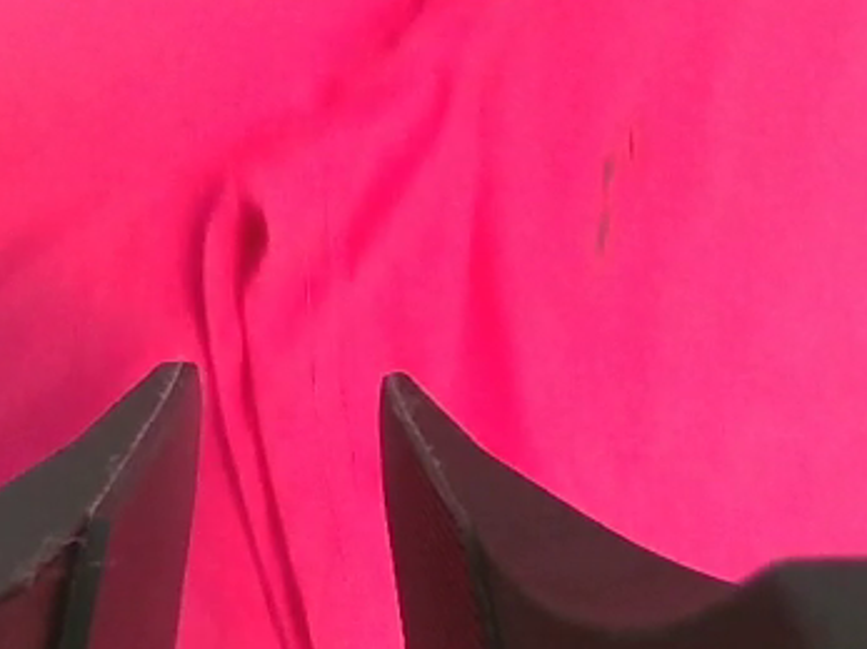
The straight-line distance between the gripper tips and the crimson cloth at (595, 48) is 123 mm.
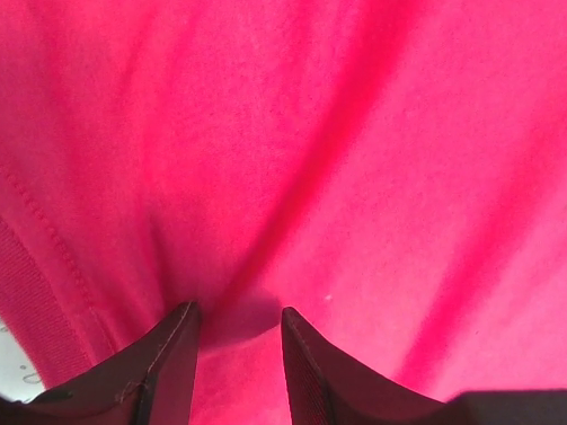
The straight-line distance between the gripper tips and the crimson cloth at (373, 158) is 67 mm.
